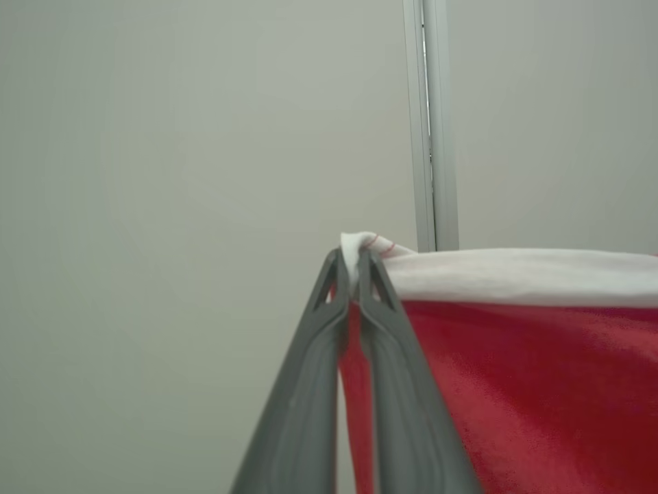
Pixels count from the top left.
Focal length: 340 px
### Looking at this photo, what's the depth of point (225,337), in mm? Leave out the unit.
565

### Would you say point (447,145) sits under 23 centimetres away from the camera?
No

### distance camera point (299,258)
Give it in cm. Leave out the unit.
56.0

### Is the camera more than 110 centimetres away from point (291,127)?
No

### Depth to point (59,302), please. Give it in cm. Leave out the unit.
55.7

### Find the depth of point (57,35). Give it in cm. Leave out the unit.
53.6

